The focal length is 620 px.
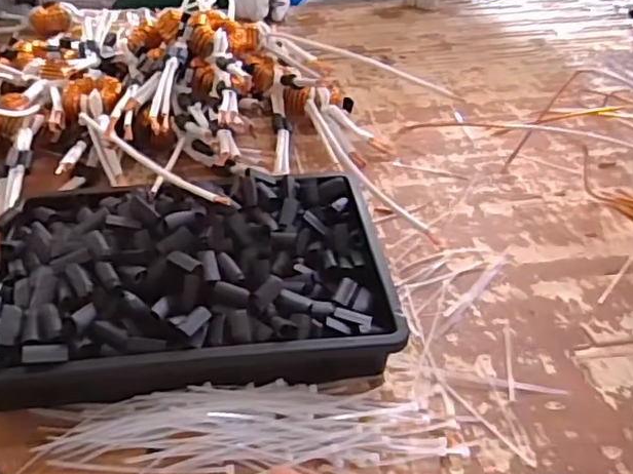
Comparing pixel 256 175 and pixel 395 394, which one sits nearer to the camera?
pixel 395 394

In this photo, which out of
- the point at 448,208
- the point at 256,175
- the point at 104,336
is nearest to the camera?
the point at 104,336

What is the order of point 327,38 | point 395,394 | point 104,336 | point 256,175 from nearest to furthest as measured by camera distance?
point 104,336 → point 395,394 → point 256,175 → point 327,38

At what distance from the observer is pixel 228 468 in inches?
19.11

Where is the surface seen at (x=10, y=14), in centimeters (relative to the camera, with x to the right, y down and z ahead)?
(-55.9, -40.6, 106.6)

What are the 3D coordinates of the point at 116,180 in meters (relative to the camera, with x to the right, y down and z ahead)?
(-0.242, -0.069, 0.728)

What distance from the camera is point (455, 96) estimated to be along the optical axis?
943 mm

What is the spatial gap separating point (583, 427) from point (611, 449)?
2.5cm

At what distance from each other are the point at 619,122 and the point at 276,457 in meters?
0.696

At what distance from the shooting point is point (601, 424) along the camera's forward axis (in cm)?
52.9

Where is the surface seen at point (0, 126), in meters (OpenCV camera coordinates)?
(-0.423, -0.148, 0.791)

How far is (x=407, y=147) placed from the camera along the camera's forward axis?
0.821 meters

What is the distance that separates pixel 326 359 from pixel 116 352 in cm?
17.3

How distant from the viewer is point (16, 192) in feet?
2.172

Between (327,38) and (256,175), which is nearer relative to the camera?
(256,175)

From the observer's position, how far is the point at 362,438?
1.664 feet

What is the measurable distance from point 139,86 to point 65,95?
0.098 metres

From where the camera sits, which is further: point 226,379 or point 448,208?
point 448,208

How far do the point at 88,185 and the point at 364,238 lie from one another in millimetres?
360

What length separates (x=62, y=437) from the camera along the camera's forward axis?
49.5cm

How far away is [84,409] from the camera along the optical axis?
20.59 inches

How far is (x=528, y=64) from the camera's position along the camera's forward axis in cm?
102.2

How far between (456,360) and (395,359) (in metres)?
0.056
